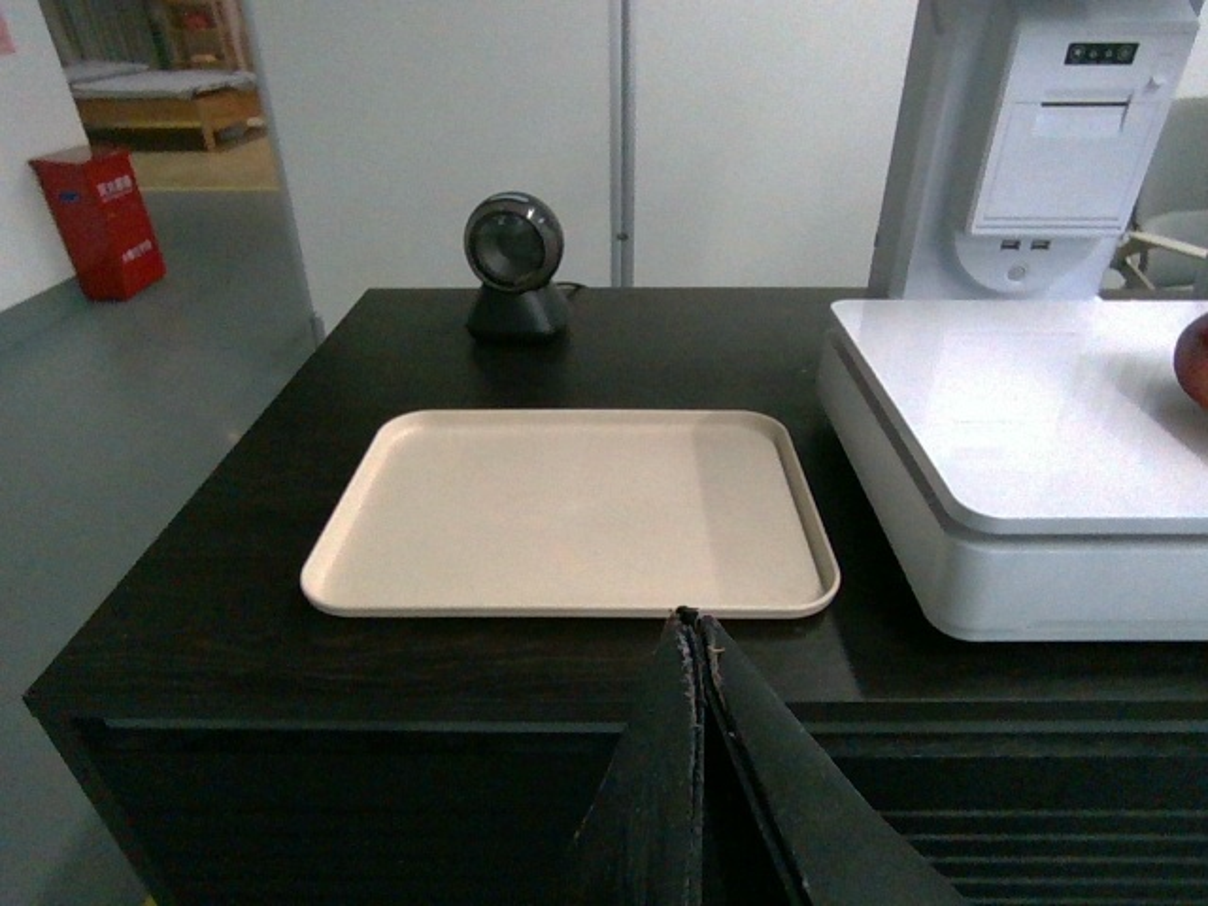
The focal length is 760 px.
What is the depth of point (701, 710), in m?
0.08
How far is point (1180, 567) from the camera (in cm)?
35.0
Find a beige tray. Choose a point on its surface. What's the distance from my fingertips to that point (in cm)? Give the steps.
Where the fingertips would meet: pixel (690, 641), depth ≈ 10.0 cm
Beige tray: pixel (497, 510), depth ≈ 49.5 cm
Forward = object depth - fingertip depth = 49.5 - 10.0 = 39.5 cm
Right of the fingertips ≈ -9.1 cm
Down from the fingertips ≈ 0.4 cm
Straight-line distance = √(forward² + right² + down²) = √(39.5² + (-9.1)² + 0.4²) = 40.5 cm
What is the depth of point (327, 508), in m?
0.50
